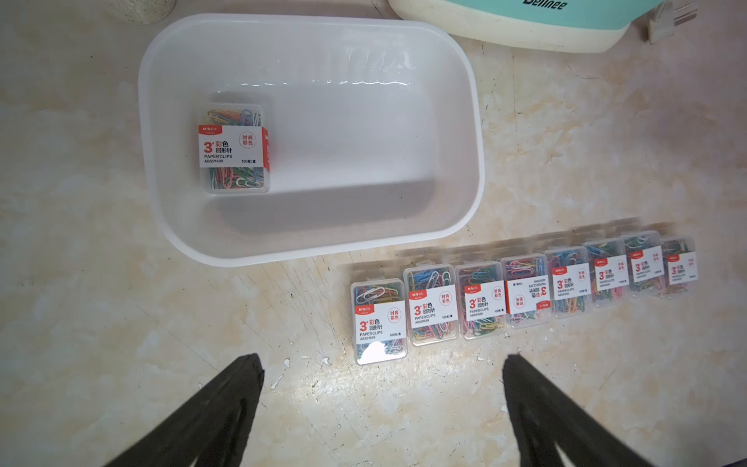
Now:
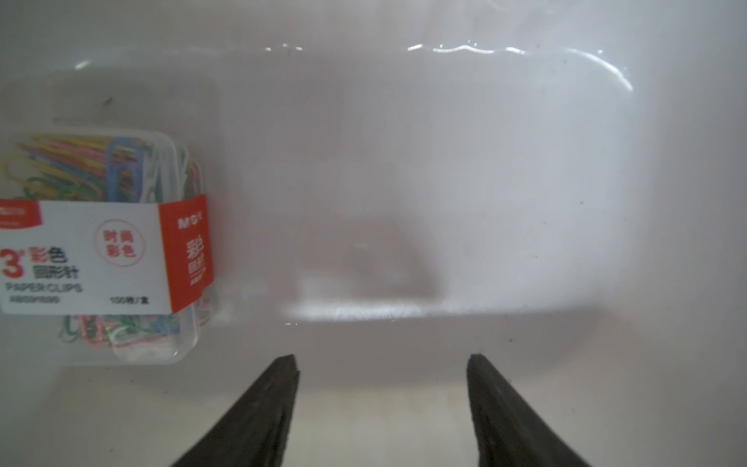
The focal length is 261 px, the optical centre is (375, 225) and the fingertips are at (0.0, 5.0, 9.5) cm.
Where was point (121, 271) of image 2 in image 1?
[247, 149]
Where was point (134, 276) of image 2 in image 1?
[251, 152]
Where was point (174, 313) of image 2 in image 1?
[263, 167]
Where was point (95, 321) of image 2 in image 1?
[231, 173]
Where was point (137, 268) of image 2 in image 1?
[253, 149]
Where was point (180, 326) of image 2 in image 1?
[263, 177]
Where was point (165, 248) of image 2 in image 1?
[262, 142]
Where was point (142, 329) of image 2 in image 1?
[248, 179]
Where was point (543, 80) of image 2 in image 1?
[391, 93]
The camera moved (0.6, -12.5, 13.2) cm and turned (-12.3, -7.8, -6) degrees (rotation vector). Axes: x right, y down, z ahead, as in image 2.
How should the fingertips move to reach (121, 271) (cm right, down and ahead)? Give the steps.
Match in image 1: (247, 149)
Lens distortion: small, but non-square pixels can throw off triangulation
Depth ≈ 7.5 cm
Right of the camera = (x − centre x) × depth ÷ focal length = (121 − 375) × 7.5 ÷ 261 = -7.3 cm
Down from the camera = (y − centre y) × depth ÷ focal length = (271 − 225) × 7.5 ÷ 261 = 1.3 cm
From the fingertips = (right, down, depth) − fingertips = (-7.3, 1.3, 7.5) − (0.0, 5.0, 9.5) = (-7.3, -3.7, -2.0) cm
Between the fingers? no
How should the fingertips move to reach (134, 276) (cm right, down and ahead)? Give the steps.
Match in image 1: (251, 152)
Lens distortion: small, but non-square pixels can throw off triangulation
Depth ≈ 7.7 cm
Right of the camera = (x − centre x) × depth ÷ focal length = (134 − 375) × 7.7 ÷ 261 = -7.1 cm
Down from the camera = (y − centre y) × depth ÷ focal length = (276 − 225) × 7.7 ÷ 261 = 1.5 cm
From the fingertips = (right, down, depth) − fingertips = (-7.1, 1.5, 7.7) − (0.0, 5.0, 9.5) = (-7.1, -3.5, -1.8) cm
Between the fingers? no
